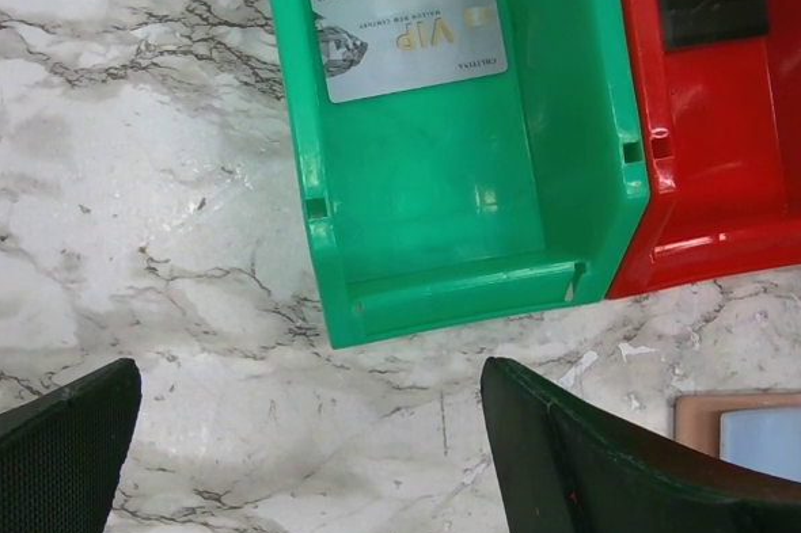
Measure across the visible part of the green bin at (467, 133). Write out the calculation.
True span ≈ 11.7 cm
Opposite edges: (296, 157), (634, 105)
Span in pixels = √((634 − 296)² + (157 − 105)²) = 342 px
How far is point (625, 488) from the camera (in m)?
0.08
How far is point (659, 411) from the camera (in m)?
0.29
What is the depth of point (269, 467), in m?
0.29
